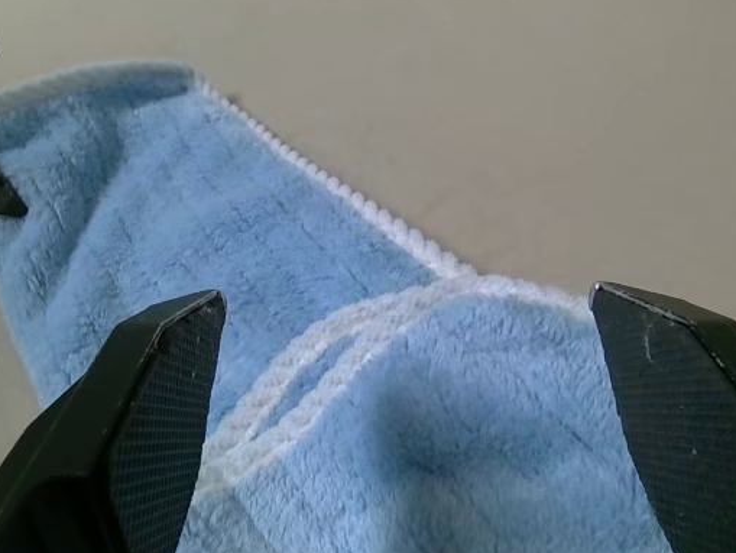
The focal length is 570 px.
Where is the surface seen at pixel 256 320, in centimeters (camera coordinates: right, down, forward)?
(-3.3, 1.3, 16.6)

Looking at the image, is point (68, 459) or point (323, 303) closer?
point (68, 459)

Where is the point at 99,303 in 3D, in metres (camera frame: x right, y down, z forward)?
(-0.084, 0.008, 0.177)

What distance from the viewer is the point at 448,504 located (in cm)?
11.2

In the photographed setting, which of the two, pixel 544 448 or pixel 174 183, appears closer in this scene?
pixel 544 448

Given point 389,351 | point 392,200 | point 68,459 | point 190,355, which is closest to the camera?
point 68,459

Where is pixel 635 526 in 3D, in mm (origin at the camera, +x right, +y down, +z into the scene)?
(48, 45, 104)

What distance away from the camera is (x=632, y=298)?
0.09 metres

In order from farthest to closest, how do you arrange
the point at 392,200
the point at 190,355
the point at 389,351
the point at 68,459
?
the point at 392,200, the point at 389,351, the point at 190,355, the point at 68,459

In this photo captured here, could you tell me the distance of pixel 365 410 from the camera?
0.404 ft

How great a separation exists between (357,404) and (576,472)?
0.148 ft

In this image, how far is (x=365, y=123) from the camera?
0.22 m

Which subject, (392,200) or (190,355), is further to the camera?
(392,200)

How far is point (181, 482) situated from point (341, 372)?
0.181 feet

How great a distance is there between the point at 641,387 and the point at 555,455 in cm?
3.1

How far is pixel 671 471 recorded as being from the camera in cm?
7.9

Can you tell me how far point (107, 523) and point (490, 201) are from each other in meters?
0.15

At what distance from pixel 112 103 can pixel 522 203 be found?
0.17 meters

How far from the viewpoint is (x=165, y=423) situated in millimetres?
74

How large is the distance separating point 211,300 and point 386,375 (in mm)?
45

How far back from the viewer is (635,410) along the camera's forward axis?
0.290ft

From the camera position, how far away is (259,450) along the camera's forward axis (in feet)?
0.41

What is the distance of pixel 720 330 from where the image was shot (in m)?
0.07
